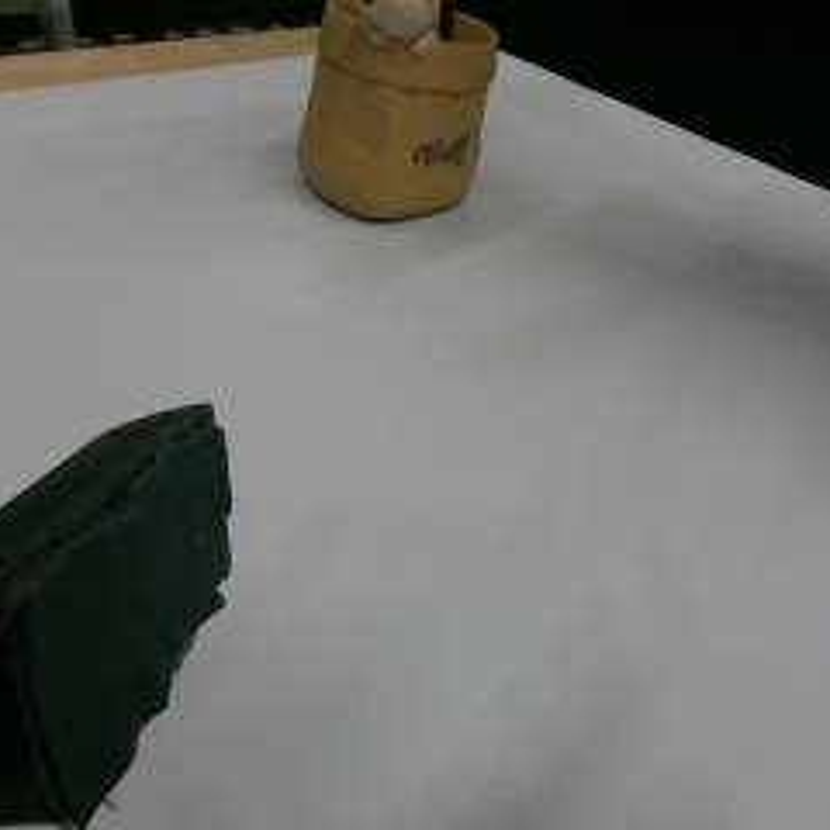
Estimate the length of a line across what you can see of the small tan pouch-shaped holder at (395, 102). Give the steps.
True span ~ 7.2 cm
Edges: (314, 96), (477, 127)
Apparent span = sqrt((477 - 314)**2 + (127 - 96)**2) = 166 px
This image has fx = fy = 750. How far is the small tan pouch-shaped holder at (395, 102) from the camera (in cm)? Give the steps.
Distance = focal length * true span / apparent span = 750 * 7.2 / 166 = 32.5 cm
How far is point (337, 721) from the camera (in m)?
0.163
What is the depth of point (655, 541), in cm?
22.6
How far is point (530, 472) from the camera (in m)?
0.237
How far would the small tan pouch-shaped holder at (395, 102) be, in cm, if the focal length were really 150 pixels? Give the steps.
Distance = focal length * true span / apparent span = 150 * 7.2 / 166 = 6.5 cm
